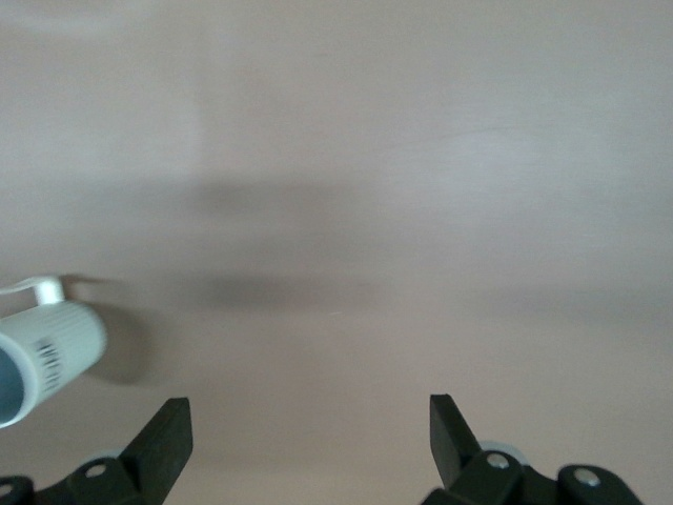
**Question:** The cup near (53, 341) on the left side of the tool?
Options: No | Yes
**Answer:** Yes

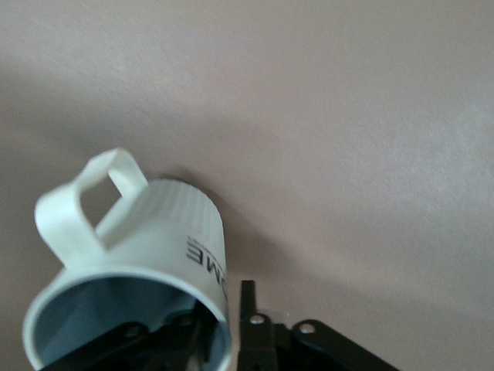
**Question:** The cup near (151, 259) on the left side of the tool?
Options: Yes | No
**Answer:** Yes

